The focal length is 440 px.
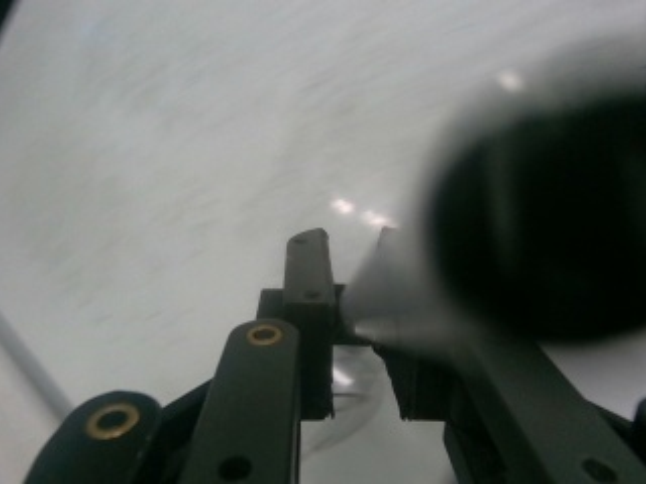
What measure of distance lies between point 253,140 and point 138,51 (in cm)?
10.5

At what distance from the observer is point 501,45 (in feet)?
0.41

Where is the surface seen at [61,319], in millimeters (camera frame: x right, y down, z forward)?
(-119, 35, 196)

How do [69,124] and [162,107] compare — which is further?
[69,124]

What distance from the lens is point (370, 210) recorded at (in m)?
0.13

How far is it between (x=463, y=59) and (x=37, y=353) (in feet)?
0.71

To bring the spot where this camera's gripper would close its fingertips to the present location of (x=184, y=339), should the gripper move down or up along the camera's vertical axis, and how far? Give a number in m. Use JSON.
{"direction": "down", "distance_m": 0.027}

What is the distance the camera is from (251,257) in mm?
151

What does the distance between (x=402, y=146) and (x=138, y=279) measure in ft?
0.39

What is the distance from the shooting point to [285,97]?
0.531 ft

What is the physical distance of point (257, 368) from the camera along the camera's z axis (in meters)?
0.07

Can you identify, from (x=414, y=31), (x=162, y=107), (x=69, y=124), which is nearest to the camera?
(x=414, y=31)

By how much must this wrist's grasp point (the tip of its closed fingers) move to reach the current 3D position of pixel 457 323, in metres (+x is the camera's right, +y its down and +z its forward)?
(0.017, 0.006, -0.035)

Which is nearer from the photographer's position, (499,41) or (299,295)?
(299,295)

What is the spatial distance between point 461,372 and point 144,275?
141 mm

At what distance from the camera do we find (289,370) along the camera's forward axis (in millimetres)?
65

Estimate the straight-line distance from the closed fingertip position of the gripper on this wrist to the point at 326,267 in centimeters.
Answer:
2.2

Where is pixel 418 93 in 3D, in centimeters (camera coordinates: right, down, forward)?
(2.9, -4.6, 13.6)

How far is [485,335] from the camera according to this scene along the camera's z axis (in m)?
0.07

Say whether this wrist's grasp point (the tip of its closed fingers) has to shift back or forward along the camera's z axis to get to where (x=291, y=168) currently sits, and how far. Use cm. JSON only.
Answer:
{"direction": "forward", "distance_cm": 4.0}

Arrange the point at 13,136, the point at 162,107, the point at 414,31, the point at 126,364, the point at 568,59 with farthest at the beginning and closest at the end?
the point at 13,136, the point at 162,107, the point at 126,364, the point at 414,31, the point at 568,59

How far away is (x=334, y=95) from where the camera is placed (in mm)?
151

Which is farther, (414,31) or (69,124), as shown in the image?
(69,124)

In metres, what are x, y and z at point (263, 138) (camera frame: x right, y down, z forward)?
(-0.022, -0.039, 0.163)

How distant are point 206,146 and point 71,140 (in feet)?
0.34

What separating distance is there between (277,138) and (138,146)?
0.08 m

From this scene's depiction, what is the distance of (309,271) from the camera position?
9.0 centimetres
